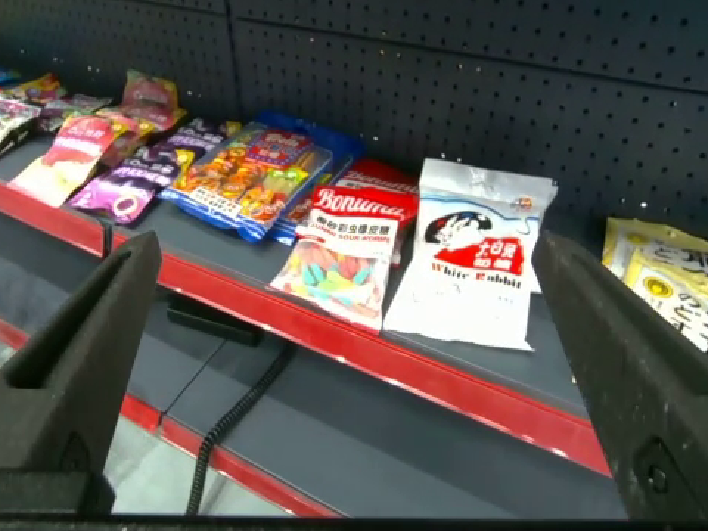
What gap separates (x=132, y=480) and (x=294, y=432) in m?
0.328

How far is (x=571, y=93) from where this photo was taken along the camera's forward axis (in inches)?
22.18

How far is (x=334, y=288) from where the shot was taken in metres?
0.513

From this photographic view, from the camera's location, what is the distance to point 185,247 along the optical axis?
0.568 m

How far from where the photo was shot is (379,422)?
851 millimetres

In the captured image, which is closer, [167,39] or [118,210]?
[118,210]

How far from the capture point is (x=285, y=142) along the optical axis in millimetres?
667

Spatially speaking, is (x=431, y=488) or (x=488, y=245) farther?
(x=431, y=488)

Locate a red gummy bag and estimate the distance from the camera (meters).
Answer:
(338, 254), 0.530 meters

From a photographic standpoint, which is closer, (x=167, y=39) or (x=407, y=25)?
(x=407, y=25)

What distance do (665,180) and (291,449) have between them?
2.149ft

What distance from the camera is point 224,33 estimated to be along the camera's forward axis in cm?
68.6

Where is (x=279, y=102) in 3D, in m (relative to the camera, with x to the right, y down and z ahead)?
(-0.111, -0.244, 0.722)

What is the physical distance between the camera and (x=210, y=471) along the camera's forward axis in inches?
32.90

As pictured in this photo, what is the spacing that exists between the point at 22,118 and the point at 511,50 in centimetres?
71.3

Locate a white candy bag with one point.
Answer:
[472, 254]

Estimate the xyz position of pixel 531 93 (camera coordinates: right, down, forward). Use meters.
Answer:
(0.203, -0.197, 0.579)

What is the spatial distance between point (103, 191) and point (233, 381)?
1.418ft

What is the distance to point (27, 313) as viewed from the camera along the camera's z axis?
3.165 feet
